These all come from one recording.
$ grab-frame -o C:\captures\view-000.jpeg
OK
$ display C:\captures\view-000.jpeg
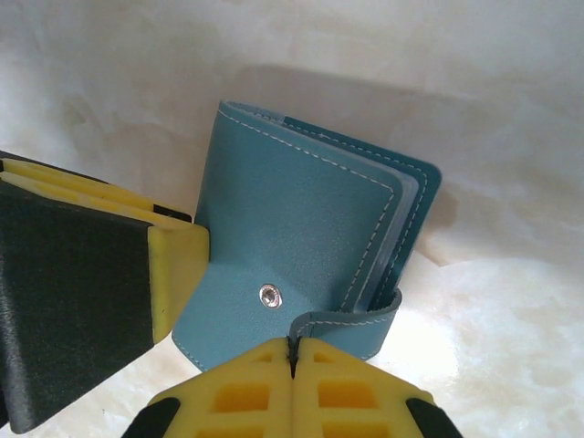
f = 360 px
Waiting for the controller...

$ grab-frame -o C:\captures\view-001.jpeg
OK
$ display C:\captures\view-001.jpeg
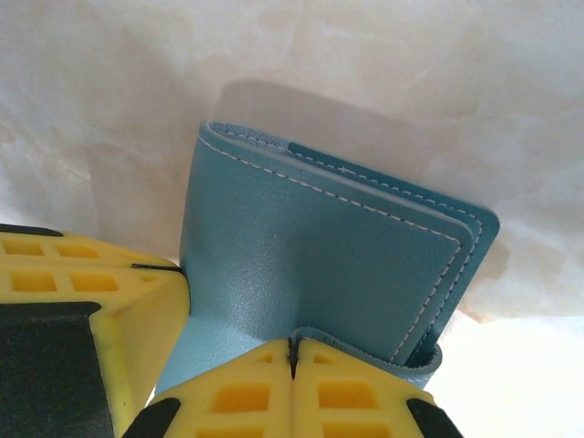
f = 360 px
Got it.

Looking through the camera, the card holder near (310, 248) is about 3.4 inches away.
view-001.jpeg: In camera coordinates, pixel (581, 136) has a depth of 3.2 inches.
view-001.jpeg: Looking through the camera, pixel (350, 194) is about 3.1 inches away.
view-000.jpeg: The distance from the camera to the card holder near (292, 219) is 4.2 inches.
